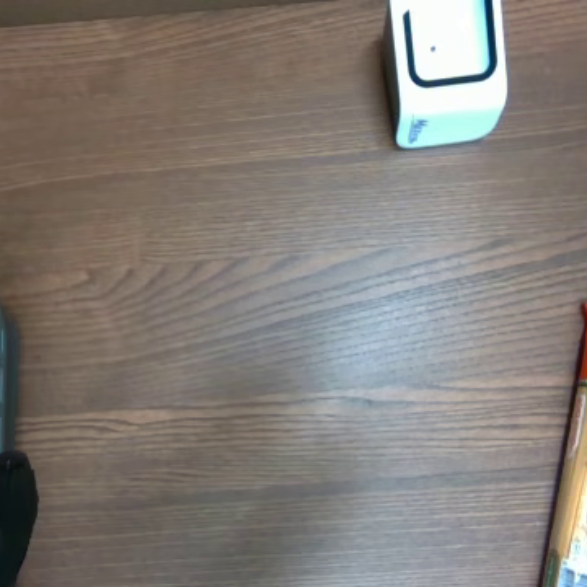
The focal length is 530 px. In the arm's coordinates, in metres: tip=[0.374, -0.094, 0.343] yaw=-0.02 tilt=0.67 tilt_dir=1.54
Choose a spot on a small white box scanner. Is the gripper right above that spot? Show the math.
Small white box scanner: pixel (444, 33)
Where the gripper would land: (299, 428)
Offset right in the picture ≈ 0.113 m
Offset up in the picture ≈ 0.312 m
Picture right, in the arm's axes = (cos(yaw), sin(yaw)) = (cos(-0.02), sin(-0.02)) = (1.000, -0.020)
Picture up, in the arm's axes = (-sin(yaw), cos(yaw)) = (0.020, 1.000)
Move = offset right * picture right + offset up * picture up = 0.113 * (1.000, -0.020) + 0.312 * (0.020, 1.000) = (0.119, 0.310) m
New position = tip + move = (0.374, -0.094) + (0.119, 0.310) = (0.493, 0.216) m
Distance to move = sqrt(0.119^2 + 0.310^2) = 0.332 m
Lined up (within 0.02 m)? 0.332 >= 0.02, so no
